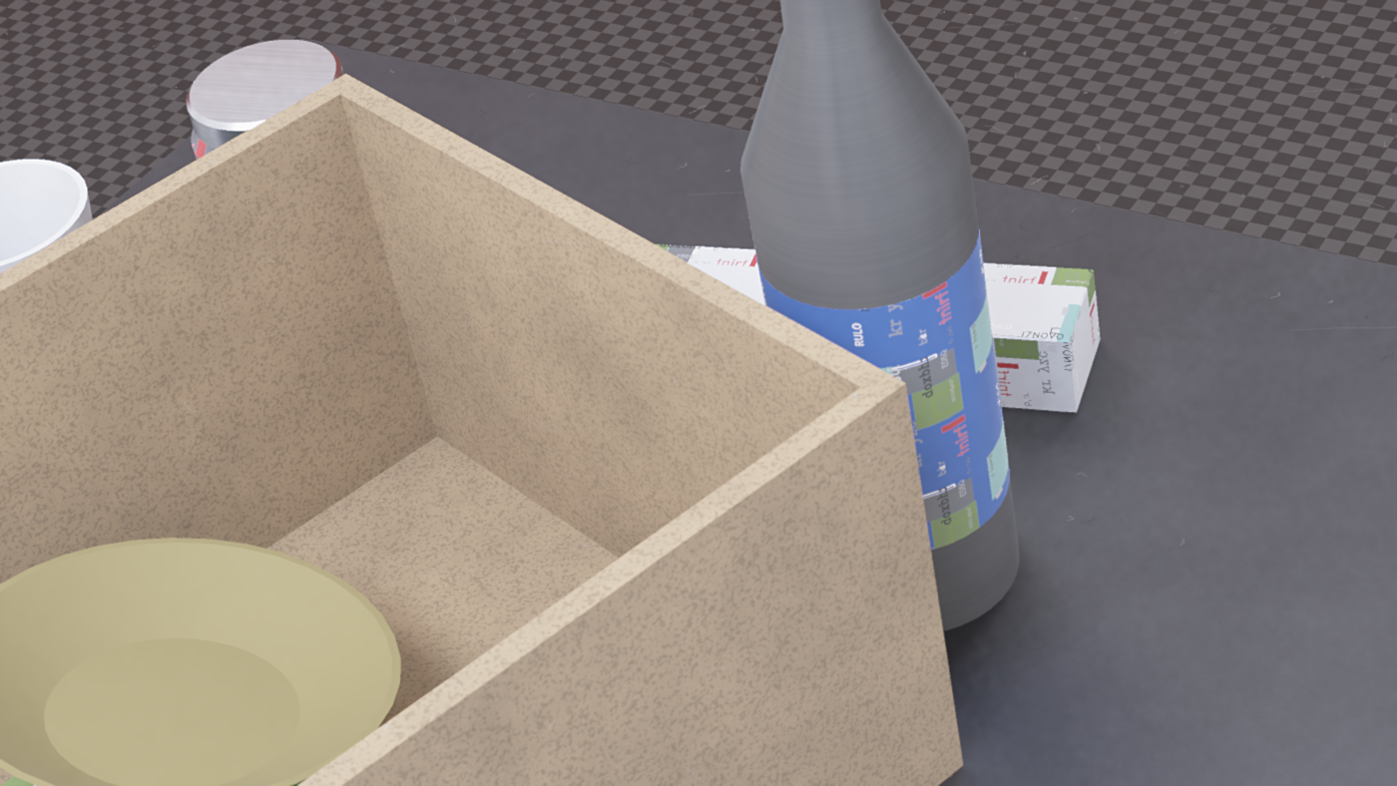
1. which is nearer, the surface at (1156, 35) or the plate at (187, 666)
Closer: the plate at (187, 666)
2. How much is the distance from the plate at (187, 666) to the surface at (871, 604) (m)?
Roughly 0.253 m in a straight line.
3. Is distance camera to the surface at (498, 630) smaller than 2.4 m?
yes
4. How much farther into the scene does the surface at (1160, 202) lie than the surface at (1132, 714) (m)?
I'd say 1.323 m.
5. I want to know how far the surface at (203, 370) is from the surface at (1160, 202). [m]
Roughly 1.366 m in a straight line.
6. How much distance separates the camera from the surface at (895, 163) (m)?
The depth is 0.933 m.
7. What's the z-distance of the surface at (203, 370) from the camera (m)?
It's roughly 1.087 m from the lens.
